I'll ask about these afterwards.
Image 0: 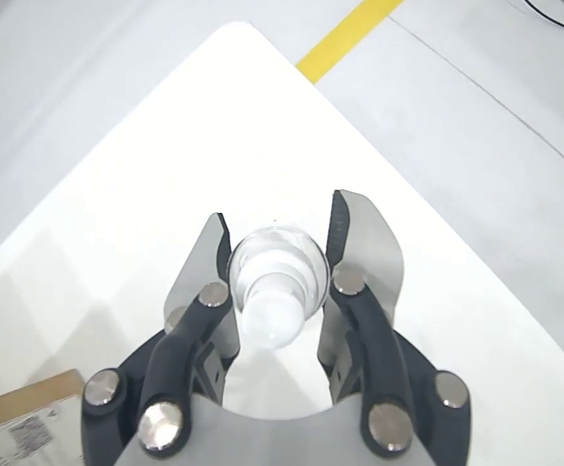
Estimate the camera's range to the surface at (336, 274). The depth is 3.7 in.
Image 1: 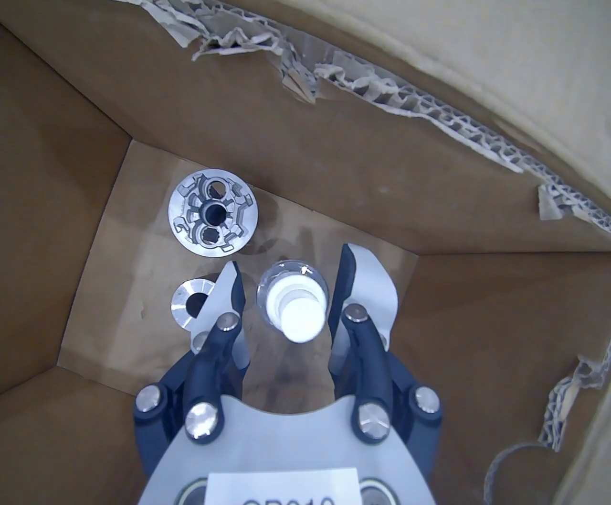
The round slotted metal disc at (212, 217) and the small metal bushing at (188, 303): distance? Estimated: 2.6 in.
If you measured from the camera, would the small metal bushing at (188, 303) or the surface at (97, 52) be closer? The surface at (97, 52) sits closer.
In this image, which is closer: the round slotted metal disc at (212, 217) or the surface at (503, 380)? The surface at (503, 380) sits closer.
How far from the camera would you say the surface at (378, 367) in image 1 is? Somewhere near 2.7 in.
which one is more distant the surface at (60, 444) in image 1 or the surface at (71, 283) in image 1 Looks like the surface at (71, 283) in image 1.
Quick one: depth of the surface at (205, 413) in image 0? 2.5 in from the camera.
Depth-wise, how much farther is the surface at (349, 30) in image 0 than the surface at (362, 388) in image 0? Something like 34.0 in.
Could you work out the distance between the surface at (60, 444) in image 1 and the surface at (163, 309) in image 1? approx 4.3 in
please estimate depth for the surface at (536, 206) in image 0 Roughly 30.1 in from the viewpoint.
